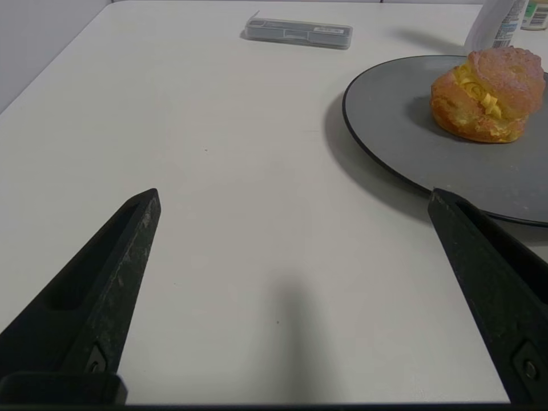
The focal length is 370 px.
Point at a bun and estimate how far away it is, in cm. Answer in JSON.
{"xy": [488, 92], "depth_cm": 25.9}
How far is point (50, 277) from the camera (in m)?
0.213
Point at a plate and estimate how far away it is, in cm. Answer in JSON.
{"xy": [547, 180], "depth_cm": 25.8}
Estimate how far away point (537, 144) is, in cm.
28.7
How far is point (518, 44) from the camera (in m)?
0.438
